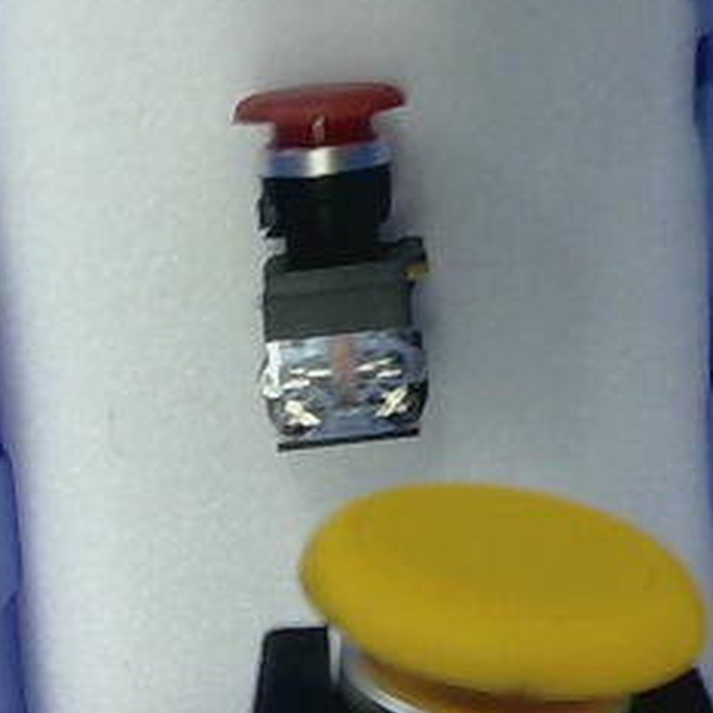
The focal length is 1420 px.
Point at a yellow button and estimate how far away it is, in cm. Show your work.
Position in the image: (485, 589)
Edges: (305, 559), (700, 625)
Apparent size = √((700 − 305)² + (625 − 559)²) = 400 px
Physical size ≈ 4.2 cm
Depth = focal length × physical size / apparent size = 1420 × 4.2 / 400 = 14.9 cm
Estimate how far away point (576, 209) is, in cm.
33.0
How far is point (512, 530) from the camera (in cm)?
15.8
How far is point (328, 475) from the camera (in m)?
0.336
